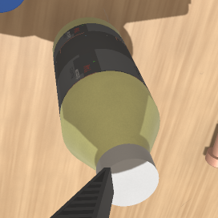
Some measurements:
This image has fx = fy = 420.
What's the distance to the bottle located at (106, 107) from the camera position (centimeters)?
about 23.3cm
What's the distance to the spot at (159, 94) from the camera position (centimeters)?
about 39.1cm
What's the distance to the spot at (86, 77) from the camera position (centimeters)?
about 25.5cm
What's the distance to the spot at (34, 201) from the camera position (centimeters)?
about 43.0cm
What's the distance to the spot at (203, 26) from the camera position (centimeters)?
about 36.3cm
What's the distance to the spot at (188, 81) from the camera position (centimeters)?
about 38.8cm
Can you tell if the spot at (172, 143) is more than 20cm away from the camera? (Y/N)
Y
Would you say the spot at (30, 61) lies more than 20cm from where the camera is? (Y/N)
Y
